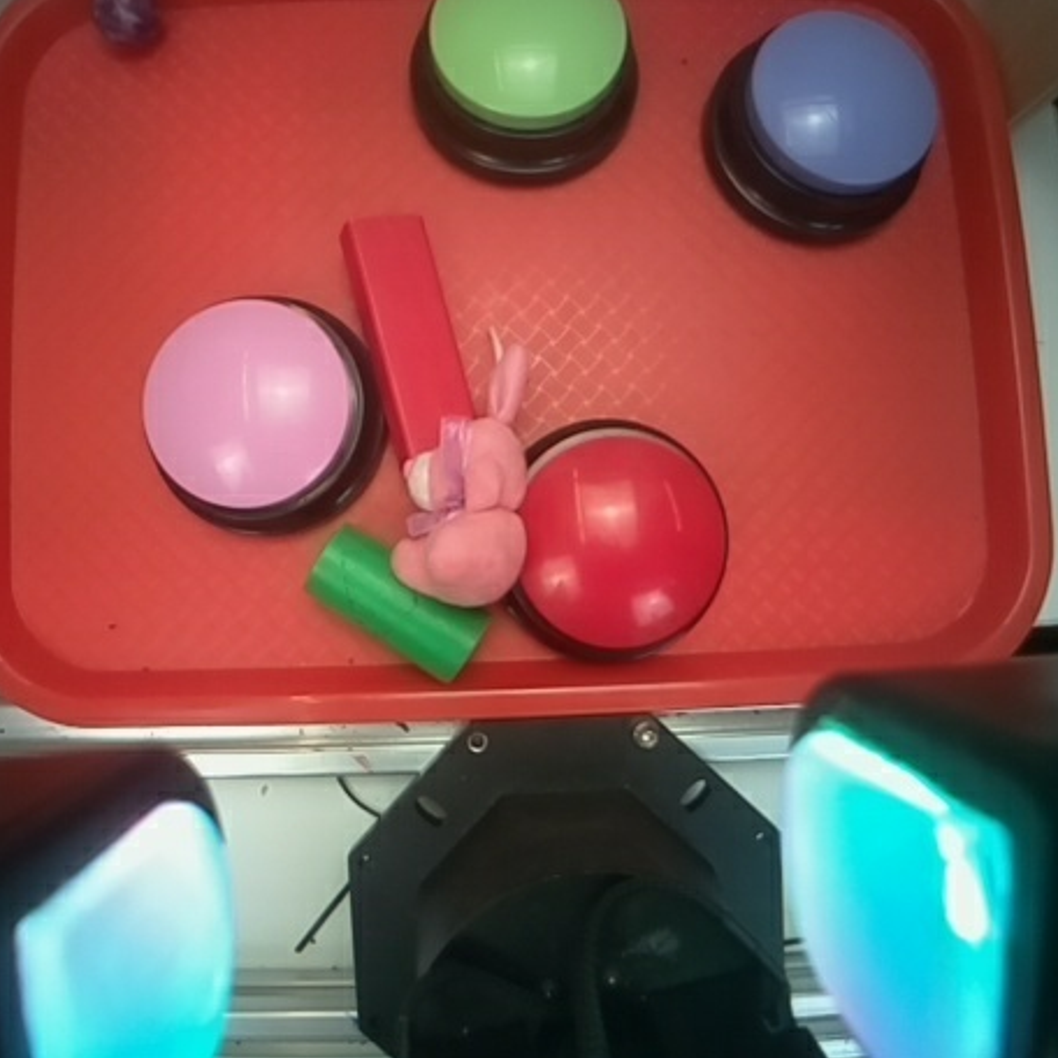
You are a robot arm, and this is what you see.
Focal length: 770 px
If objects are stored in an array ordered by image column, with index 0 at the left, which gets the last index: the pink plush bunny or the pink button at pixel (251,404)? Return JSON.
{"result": "the pink plush bunny"}
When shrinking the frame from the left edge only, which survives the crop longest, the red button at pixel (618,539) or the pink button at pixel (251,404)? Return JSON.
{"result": "the red button"}
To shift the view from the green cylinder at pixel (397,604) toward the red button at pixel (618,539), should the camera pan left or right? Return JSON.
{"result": "right"}
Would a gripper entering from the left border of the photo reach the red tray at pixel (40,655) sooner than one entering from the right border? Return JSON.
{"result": "yes"}
